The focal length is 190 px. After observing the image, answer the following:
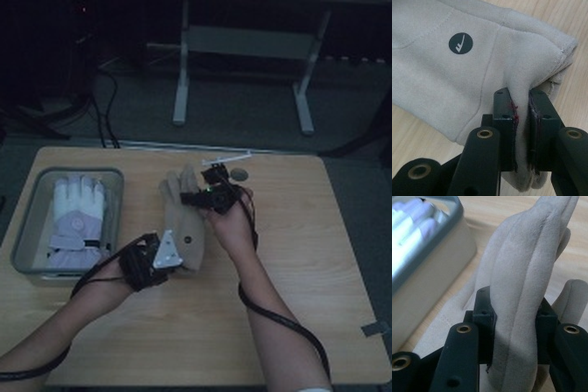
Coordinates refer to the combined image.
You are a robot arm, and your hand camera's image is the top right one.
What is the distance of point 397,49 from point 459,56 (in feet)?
0.16

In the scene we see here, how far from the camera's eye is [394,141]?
244mm

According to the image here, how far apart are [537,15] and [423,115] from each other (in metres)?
0.19

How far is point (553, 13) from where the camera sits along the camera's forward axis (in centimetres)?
23.5

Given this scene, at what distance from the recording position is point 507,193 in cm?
17.7

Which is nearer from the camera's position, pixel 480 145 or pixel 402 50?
pixel 480 145

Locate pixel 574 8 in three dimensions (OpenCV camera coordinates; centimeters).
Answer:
(10.4, -11.1, 22.7)

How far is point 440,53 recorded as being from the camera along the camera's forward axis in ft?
0.45

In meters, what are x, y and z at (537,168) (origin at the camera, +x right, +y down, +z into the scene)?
(0.021, 0.031, 0.081)

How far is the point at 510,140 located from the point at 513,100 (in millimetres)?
26

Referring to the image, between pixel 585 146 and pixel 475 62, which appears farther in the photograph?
pixel 475 62

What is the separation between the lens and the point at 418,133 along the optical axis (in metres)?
0.24

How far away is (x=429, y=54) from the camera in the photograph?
140 millimetres

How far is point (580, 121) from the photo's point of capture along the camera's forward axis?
0.18m

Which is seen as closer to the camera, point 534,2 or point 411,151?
point 411,151

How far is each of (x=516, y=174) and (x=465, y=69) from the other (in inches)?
3.00

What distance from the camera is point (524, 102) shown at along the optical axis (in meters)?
0.10
